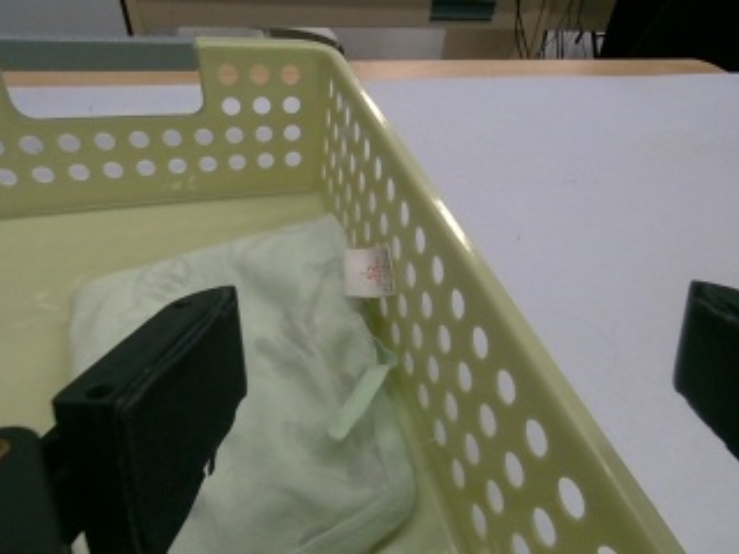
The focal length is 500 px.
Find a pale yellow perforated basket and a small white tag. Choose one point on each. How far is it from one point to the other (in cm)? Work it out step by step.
Pale yellow perforated basket: at (61, 201), depth ≈ 24.9 cm
Small white tag: at (370, 282), depth ≈ 20.0 cm
Offset in the image plane ≈ 16.4 cm
Depth offset = 24.9 − 20.0 = 4.9 cm
Total distance = √(offset in the image plane² + depth offset²) = √(16.4² + 4.9²) = 17.1 cm
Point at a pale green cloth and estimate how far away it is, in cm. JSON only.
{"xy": [305, 490], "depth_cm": 15.4}
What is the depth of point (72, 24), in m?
1.123
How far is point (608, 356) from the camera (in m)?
0.233
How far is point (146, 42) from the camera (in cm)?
22.2
